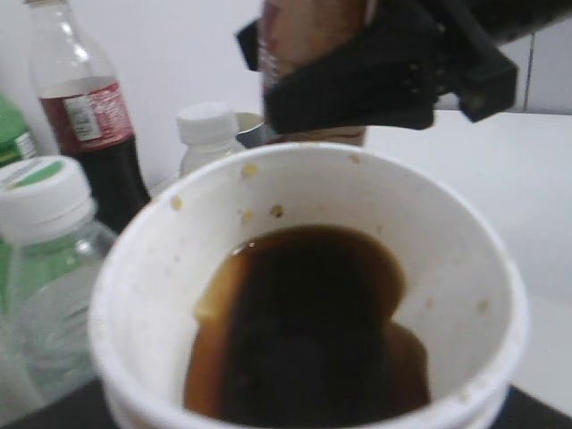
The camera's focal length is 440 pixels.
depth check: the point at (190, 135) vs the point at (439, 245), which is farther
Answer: I'd go with the point at (190, 135).
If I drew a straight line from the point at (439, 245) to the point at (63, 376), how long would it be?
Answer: Roughly 15.3 cm in a straight line.
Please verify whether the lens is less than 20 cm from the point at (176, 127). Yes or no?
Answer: No
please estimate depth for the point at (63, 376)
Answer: Around 17.0 cm.
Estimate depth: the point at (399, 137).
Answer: That's 59.1 cm.
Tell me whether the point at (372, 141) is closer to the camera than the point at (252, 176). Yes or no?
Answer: No
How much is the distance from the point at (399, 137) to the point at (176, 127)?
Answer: Around 29.5 cm, point to point.
